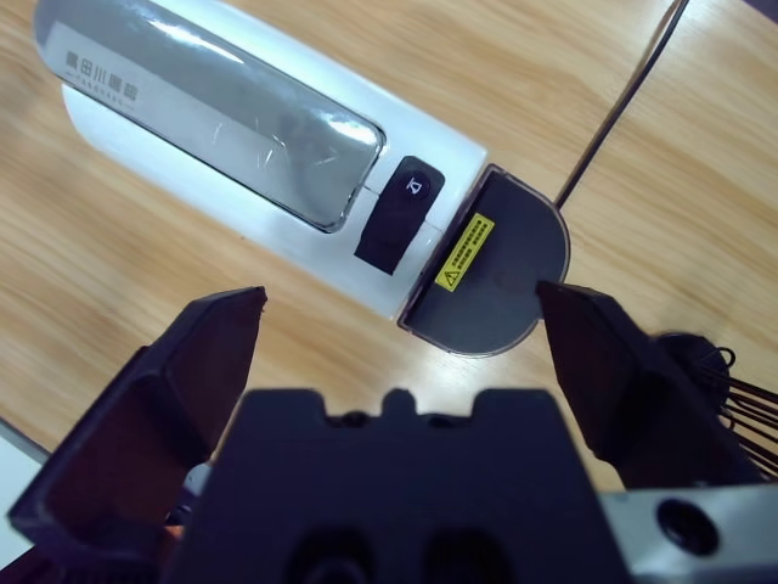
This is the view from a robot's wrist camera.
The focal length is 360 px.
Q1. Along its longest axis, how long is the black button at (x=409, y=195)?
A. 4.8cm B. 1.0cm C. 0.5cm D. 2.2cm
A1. A. 4.8cm

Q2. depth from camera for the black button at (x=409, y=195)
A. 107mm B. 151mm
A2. B. 151mm

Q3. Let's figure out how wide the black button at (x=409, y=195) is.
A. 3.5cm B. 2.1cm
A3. B. 2.1cm

